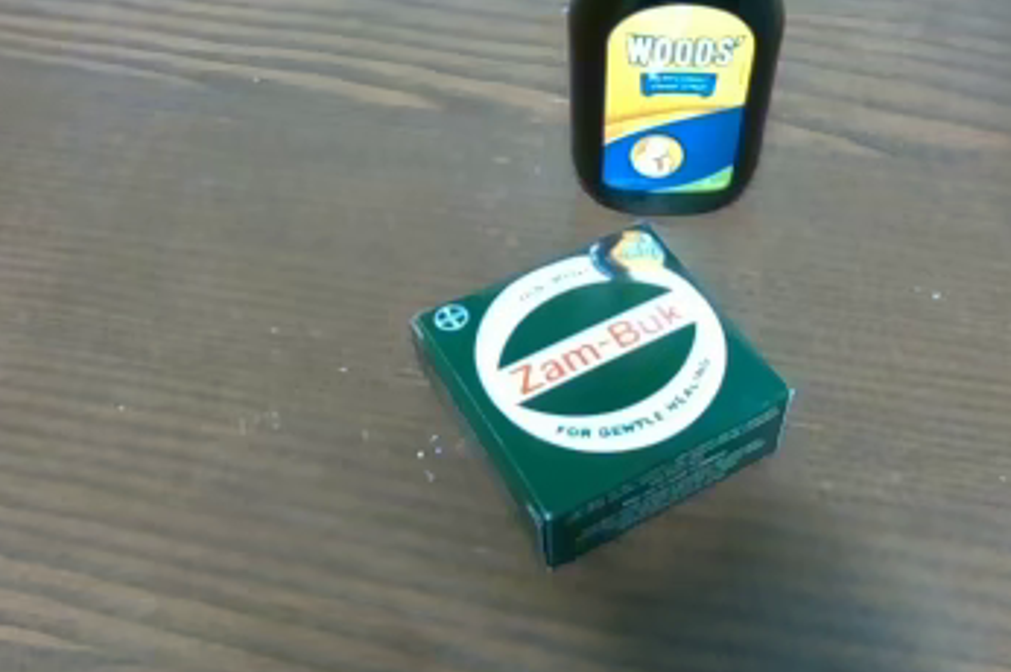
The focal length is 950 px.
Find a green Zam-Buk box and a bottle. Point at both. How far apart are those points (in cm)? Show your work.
Green Zam-Buk box: pixel (617, 395), depth ≈ 20.9 cm
Bottle: pixel (676, 7), depth ≈ 21.9 cm
Offset in the image plane ≈ 9.2 cm
Depth offset = 21.9 - 20.9 = 1.0 cm
Straight-line distance = sqrt(offset in the image plane^2 + depth offset^2) = sqrt(9.2^2 + 1.0^2) = 9.3 cm
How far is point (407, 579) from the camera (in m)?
0.21
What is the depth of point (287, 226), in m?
0.27
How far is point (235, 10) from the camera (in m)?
0.32
